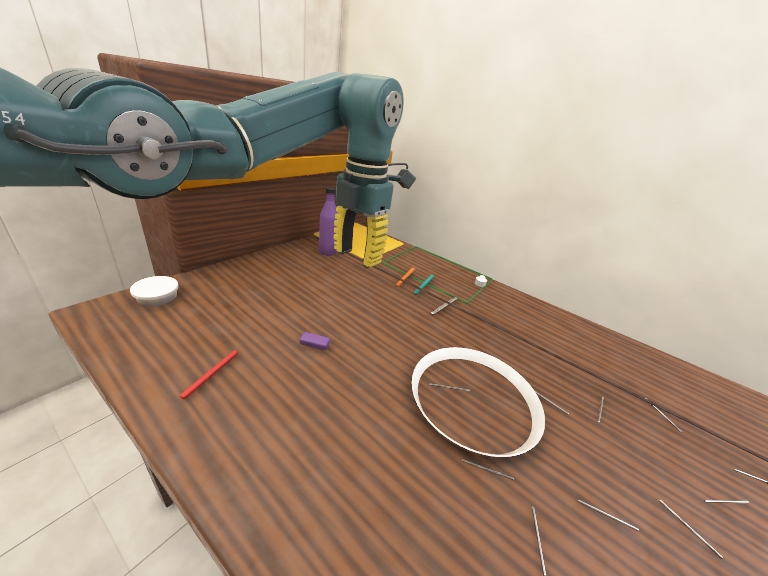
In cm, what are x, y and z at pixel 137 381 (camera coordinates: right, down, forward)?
(-43.9, 16.6, 57.1)

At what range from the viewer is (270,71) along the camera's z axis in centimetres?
152.0

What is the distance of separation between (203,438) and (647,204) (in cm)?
157.8

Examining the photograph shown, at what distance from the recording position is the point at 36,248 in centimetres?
113.1

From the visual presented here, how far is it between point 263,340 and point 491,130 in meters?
1.355

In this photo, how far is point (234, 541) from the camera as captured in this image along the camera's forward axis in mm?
399

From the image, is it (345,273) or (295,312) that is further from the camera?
(345,273)

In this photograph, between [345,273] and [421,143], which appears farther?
[421,143]

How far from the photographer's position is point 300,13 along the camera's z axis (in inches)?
59.80

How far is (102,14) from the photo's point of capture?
1.027 metres

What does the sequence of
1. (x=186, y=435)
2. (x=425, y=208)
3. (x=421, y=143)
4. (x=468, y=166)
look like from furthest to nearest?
(x=425, y=208), (x=421, y=143), (x=468, y=166), (x=186, y=435)

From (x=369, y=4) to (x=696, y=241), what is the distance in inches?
70.36

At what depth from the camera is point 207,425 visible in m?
0.521

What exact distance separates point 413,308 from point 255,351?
16.56 inches

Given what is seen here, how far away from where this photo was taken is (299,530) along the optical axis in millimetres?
418

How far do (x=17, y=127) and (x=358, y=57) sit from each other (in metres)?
1.910

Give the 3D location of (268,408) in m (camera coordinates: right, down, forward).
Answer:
(-0.202, 0.211, 0.563)

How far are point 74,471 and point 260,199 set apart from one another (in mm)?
1154

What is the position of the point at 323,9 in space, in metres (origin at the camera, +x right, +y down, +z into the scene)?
(-0.302, -1.388, 1.600)

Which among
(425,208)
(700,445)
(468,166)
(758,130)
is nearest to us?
(700,445)

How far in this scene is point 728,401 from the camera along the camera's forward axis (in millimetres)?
750

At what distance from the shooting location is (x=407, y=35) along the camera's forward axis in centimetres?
153.8

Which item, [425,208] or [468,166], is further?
[425,208]
